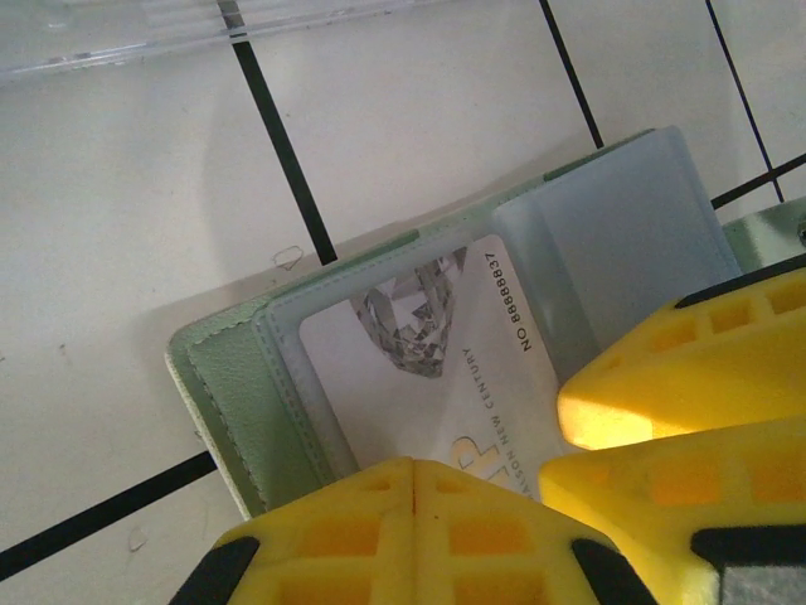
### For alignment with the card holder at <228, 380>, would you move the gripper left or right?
left

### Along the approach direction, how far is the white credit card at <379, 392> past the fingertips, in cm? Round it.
1

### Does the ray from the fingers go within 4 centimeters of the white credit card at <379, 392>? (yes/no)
yes

